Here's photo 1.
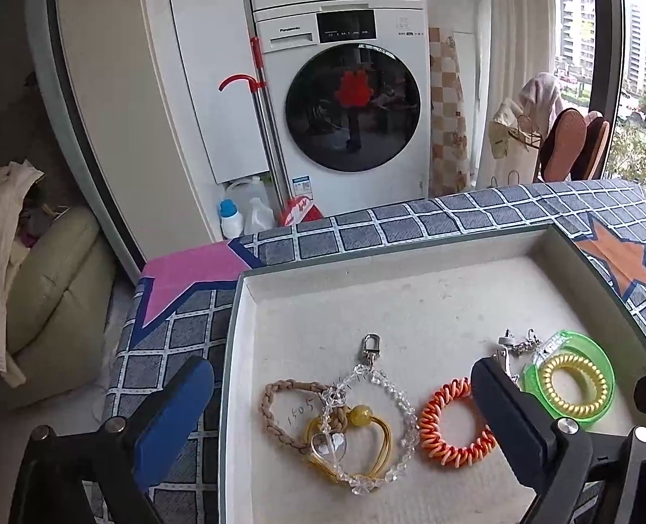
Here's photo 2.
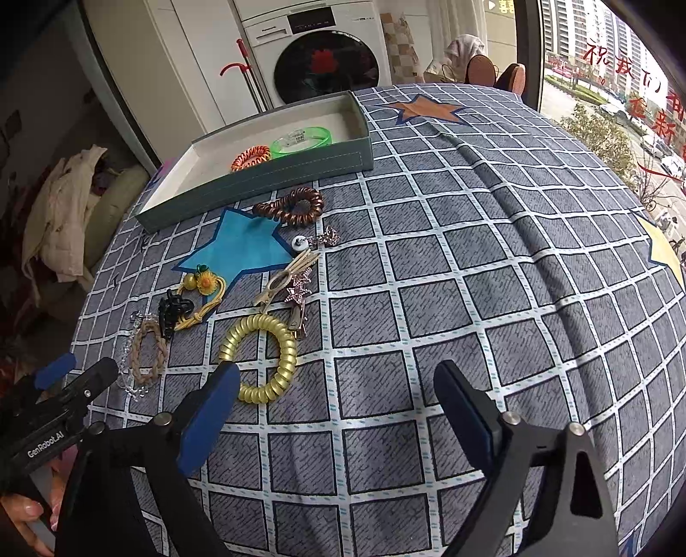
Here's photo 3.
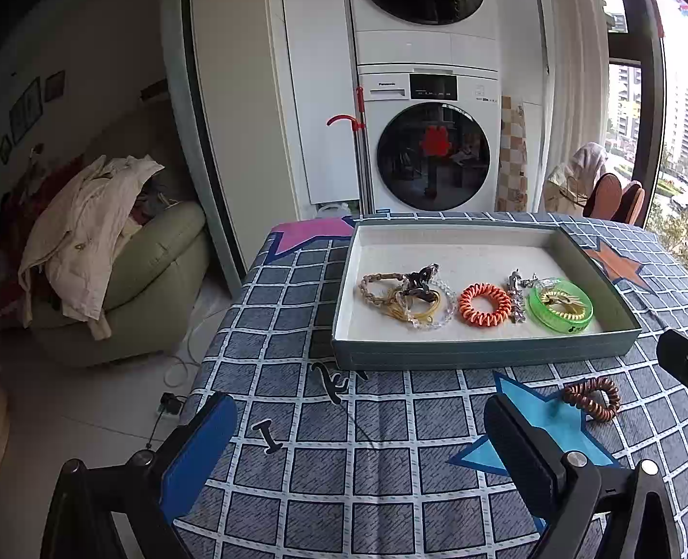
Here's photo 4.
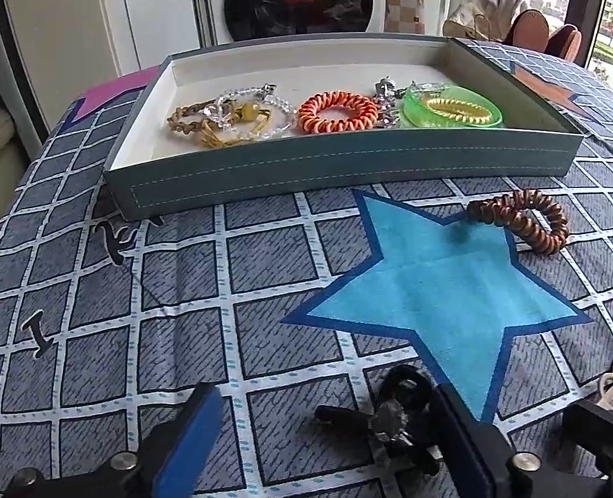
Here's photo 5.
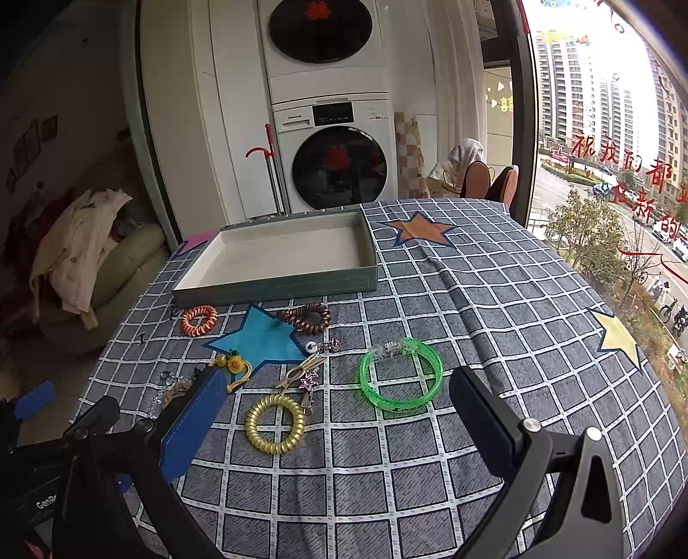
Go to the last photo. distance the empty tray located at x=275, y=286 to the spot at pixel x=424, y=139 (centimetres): 145.4
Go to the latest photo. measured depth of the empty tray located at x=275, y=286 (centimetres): 32.6
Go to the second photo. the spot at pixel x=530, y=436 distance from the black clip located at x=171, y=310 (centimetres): 22.2
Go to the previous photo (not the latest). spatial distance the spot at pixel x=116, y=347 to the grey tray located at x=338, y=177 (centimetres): 13.6
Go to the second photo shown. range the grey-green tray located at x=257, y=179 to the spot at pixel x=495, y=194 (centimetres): 22.0
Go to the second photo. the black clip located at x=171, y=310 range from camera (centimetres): 17.4
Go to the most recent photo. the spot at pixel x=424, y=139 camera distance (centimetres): 130.0
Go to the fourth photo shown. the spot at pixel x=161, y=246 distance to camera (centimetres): 17.3
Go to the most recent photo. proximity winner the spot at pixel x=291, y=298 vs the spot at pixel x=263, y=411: spot at pixel x=263, y=411
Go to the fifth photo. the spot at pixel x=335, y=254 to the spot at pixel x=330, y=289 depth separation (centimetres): 8.3
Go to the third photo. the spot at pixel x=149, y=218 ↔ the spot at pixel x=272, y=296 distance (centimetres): 84.4
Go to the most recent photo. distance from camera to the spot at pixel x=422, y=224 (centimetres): 47.6
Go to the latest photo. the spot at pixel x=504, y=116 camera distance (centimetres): 101.6
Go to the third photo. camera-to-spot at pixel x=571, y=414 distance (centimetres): 16.0
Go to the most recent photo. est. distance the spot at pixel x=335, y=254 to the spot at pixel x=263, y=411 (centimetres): 26.7
